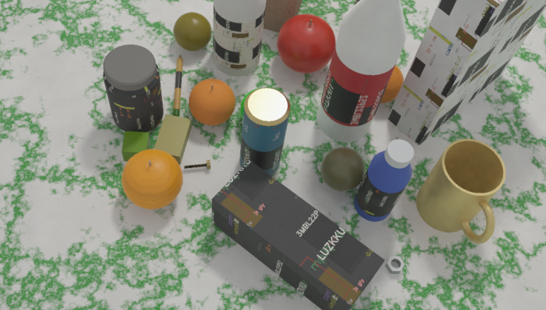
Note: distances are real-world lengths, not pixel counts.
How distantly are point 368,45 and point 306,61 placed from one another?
179 mm

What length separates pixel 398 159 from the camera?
2.215 feet

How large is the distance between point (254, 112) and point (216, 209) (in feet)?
0.403

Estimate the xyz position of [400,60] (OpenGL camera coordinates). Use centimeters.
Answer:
(19.2, 14.2, -92.5)

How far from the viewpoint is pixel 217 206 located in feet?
2.336

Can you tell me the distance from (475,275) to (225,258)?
1.014 feet

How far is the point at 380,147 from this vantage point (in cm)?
84.3

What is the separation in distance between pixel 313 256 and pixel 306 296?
6.9 centimetres

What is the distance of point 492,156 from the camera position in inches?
28.91

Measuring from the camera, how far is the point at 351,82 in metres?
0.731

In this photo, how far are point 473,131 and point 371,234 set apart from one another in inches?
8.94

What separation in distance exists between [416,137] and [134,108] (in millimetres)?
378

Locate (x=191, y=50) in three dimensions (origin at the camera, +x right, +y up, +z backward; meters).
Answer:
(-0.117, 0.149, -0.879)

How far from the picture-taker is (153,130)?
825 mm

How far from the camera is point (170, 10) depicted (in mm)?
933

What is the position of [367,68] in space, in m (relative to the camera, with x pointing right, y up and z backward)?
(0.108, 0.099, -0.703)

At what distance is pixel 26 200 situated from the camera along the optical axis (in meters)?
0.758

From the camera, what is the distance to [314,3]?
0.968 metres
